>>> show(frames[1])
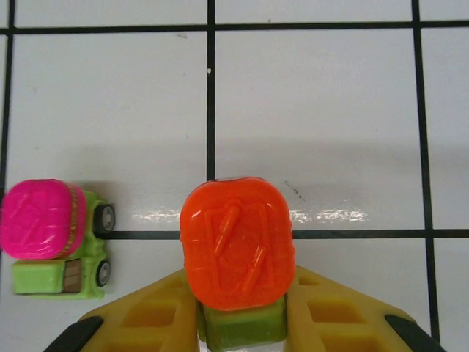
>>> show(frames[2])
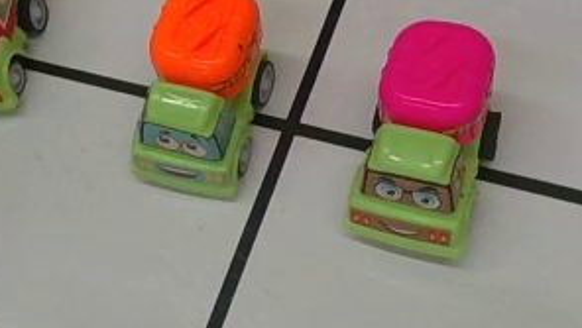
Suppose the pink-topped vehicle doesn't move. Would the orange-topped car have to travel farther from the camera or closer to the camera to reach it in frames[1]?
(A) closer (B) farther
B
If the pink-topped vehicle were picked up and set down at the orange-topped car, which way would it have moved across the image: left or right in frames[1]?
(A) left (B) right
B
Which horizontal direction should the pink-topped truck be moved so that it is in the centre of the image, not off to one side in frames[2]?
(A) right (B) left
B
